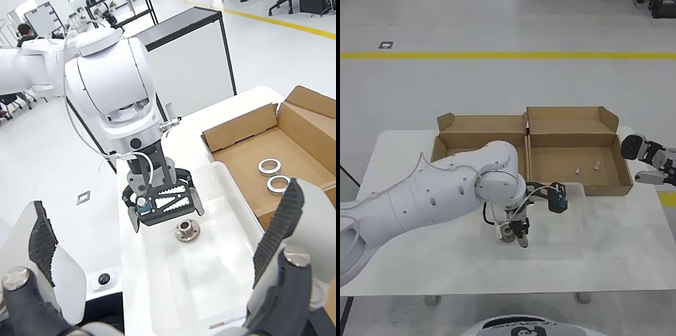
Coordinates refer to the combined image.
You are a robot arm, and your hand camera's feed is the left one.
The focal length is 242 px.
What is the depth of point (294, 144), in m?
0.596
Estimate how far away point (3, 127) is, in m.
4.635
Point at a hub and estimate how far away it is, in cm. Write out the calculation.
Location: (187, 232)
Opposite edges: (174, 233), (200, 228)
Apparent size = √((200 - 174)² + (233 - 228)²) = 26 px
True size ≈ 5.6 cm
Depth = focal length × true size / apparent size = 242 × 5.6 / 26 = 52.1 cm
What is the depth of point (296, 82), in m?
2.034
